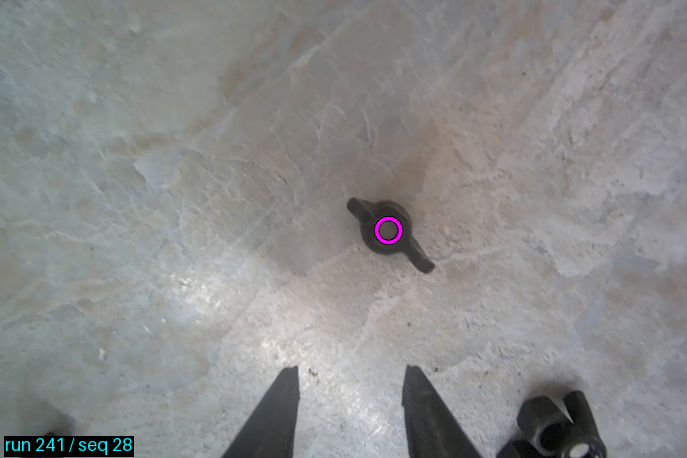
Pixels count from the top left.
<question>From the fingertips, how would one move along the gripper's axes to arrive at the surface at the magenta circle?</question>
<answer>0.016 metres right; 0.027 metres up; 0.044 metres forward.</answer>
